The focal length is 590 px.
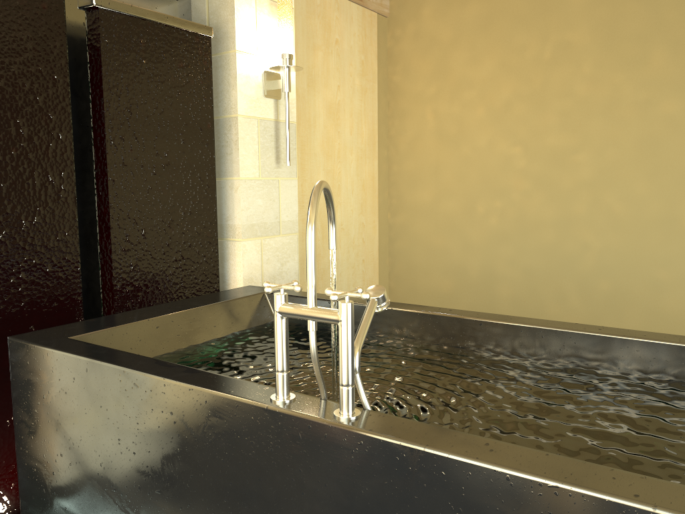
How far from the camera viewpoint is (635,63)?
3.76m

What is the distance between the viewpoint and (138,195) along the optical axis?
2488mm

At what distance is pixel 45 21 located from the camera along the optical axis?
6.98 feet

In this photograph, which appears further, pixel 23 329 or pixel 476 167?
pixel 476 167

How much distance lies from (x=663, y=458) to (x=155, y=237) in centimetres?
206

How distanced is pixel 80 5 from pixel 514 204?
3.07 metres

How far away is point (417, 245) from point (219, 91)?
2.29m

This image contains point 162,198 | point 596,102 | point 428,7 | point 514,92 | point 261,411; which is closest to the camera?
point 261,411

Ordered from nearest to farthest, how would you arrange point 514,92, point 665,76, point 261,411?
point 261,411 → point 665,76 → point 514,92

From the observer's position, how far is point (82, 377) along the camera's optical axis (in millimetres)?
1592

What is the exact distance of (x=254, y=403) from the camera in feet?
4.06

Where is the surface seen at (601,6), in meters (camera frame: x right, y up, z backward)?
(1.68, 1.56, -3.84)

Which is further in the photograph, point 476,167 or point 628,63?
point 476,167

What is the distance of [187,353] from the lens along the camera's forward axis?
6.64 ft

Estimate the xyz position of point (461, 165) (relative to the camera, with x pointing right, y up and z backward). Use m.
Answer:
(0.90, 0.62, -4.48)

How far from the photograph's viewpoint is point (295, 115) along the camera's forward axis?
3292 millimetres

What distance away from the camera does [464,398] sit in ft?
5.11

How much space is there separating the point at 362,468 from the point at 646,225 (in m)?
3.37

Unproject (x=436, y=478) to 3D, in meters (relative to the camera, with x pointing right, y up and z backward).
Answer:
(0.16, -0.39, -1.01)

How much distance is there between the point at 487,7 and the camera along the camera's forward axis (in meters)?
4.26

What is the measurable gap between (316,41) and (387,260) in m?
1.85

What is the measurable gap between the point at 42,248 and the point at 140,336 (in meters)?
0.55

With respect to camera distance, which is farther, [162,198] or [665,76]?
[665,76]
